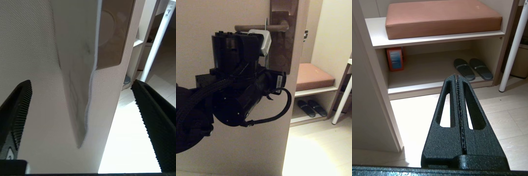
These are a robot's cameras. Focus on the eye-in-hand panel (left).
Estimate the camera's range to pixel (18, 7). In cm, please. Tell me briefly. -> Relative to the camera, pixel (18, 7) sits at a depth of 13.0 cm.
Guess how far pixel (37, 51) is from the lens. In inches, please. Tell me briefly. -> Pixel (37, 51) appears at a camera distance of 6.6 in.
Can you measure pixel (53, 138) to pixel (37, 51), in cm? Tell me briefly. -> As the crow flies, pixel (53, 138) to pixel (37, 51) is 19.7 cm.
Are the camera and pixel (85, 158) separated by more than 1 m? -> No.
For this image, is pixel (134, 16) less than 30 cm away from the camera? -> Yes.
